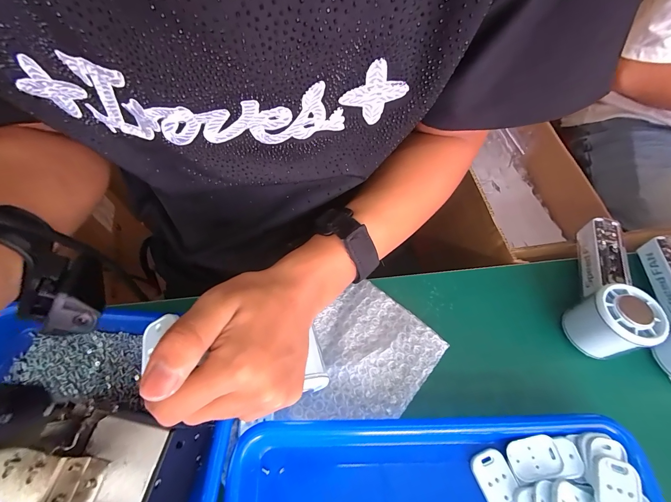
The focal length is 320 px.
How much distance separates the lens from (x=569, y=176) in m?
0.690

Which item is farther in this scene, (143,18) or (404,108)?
(404,108)

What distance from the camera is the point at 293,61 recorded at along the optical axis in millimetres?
160

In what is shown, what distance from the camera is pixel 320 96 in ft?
0.596

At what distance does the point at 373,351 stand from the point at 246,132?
227mm

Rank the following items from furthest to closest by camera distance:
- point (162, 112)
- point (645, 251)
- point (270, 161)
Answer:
point (645, 251) > point (270, 161) > point (162, 112)

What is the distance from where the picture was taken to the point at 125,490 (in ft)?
0.625

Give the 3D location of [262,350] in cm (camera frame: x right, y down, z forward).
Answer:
(-4.3, 5.8, 18.6)

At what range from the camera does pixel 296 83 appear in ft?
0.556

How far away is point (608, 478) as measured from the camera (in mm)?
246

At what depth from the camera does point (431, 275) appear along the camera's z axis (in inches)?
14.23

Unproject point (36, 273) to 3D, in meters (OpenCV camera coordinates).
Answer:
(-0.188, 0.014, 0.200)

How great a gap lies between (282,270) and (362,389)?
5.77 inches

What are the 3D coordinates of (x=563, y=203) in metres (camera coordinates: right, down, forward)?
(0.509, -0.105, 0.707)

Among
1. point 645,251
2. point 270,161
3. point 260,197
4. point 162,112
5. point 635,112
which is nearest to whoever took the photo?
point 162,112

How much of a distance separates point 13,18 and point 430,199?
11.46 inches

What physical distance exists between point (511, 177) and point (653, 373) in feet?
1.901

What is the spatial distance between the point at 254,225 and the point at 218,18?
18.7 centimetres

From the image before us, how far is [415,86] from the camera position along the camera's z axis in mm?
190

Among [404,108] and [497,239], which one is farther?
[497,239]

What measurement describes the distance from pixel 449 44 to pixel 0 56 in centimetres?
24.3

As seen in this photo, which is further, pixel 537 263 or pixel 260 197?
pixel 537 263

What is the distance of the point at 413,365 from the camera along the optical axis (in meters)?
0.308
